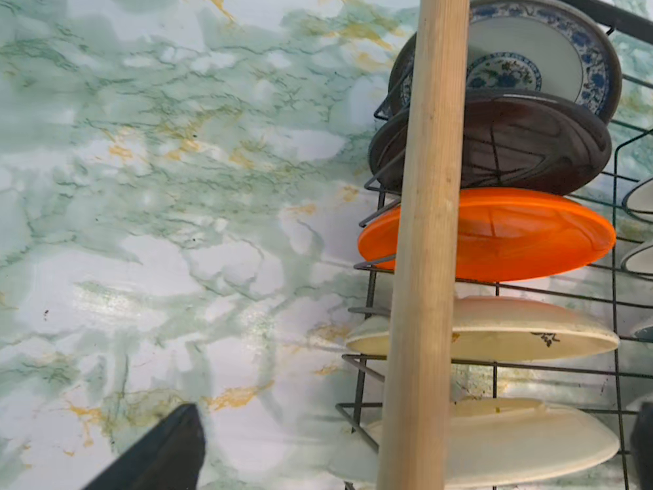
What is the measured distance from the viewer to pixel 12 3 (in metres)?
0.30

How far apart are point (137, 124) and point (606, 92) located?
0.30 m

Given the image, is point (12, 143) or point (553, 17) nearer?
point (553, 17)

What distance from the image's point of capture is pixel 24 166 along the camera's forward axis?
29.6cm

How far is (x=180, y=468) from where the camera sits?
0.10 m

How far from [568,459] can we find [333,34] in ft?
1.01

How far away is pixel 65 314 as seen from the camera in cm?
29.3

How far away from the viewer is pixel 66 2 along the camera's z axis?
0.31 metres

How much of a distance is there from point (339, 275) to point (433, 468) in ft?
0.66

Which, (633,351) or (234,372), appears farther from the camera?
(633,351)

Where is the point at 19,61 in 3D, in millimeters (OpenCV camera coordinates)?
(-187, -110, 301)

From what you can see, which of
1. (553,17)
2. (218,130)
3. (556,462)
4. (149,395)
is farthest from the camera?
(218,130)

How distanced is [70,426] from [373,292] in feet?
0.61

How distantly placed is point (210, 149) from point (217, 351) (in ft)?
0.41

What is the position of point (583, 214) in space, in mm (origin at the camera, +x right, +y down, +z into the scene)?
(129, -14, 201)

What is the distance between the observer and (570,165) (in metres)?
0.25

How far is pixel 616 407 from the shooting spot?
356 millimetres

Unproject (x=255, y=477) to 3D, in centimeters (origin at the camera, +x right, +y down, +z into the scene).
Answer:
(-3.8, 12.9, 30.1)

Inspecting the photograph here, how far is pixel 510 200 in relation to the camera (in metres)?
0.20

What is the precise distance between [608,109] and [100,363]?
1.099ft

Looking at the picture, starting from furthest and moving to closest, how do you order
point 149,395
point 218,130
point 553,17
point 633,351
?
point 633,351
point 218,130
point 149,395
point 553,17

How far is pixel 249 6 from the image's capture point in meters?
0.33

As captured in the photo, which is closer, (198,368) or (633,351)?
(198,368)
